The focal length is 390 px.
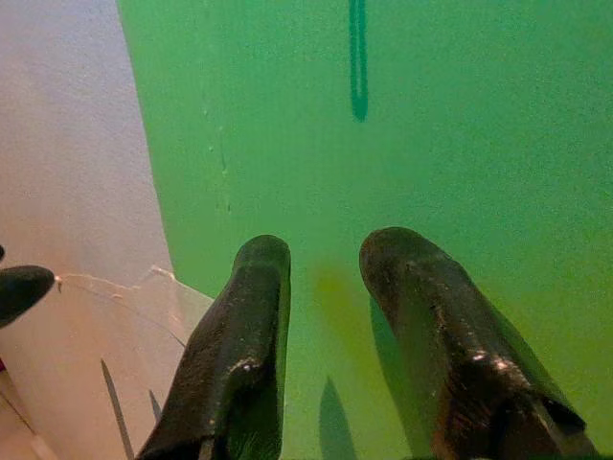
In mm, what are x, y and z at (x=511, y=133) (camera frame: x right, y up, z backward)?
(44, 20, -83)

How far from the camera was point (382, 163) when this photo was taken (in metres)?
0.10

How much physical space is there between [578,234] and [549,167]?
0.60 inches

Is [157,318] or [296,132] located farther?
[157,318]

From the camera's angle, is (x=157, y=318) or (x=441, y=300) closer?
(x=441, y=300)

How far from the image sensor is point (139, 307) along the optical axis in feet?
0.85

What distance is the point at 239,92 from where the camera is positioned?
0.434 feet

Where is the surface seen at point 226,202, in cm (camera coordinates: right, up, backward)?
(-3.3, 0.9, -15.8)

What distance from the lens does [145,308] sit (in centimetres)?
25.3

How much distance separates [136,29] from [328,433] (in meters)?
0.18

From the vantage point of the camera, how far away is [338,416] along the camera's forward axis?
0.15 meters

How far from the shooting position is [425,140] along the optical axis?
96mm

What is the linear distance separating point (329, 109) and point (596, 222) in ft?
0.23

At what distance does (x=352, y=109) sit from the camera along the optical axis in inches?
4.18

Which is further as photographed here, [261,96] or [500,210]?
[261,96]

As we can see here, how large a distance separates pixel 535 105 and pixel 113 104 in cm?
18.4

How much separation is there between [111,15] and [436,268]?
0.565ft

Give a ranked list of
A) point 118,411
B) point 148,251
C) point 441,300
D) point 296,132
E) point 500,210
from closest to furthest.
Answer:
point 441,300, point 500,210, point 296,132, point 148,251, point 118,411

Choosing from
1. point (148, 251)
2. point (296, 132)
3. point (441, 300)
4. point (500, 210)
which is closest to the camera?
point (441, 300)

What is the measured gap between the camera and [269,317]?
6.6 cm

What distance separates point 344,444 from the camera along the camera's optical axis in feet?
0.51

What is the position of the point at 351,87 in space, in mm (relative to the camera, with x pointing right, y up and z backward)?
(12, 37, -104)
